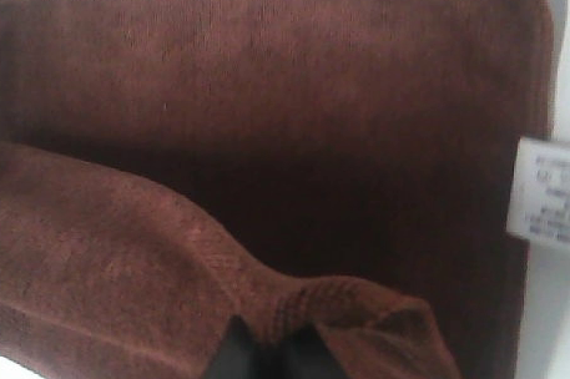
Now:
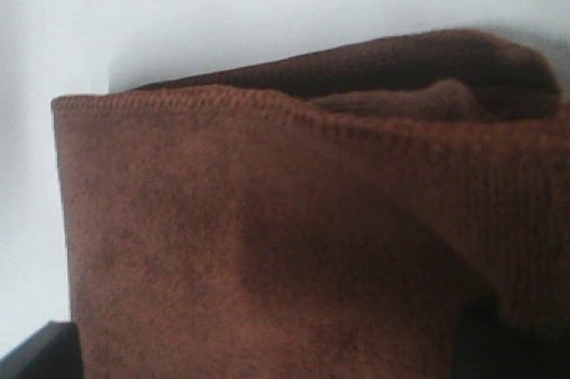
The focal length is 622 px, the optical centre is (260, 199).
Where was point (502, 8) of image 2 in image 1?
out of view
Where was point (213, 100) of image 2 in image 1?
out of view
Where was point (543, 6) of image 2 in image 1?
out of view
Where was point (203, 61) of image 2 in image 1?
out of view
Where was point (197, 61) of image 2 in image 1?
out of view
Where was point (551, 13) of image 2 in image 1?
out of view
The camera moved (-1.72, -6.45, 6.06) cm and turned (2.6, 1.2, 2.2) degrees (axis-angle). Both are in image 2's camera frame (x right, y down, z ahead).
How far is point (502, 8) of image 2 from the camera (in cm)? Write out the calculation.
In image 1: out of view, so can't triangulate
Estimated depth ≈ 13.4 cm
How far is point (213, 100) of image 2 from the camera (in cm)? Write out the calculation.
In image 1: out of view, so can't triangulate
Estimated depth ≈ 14.5 cm
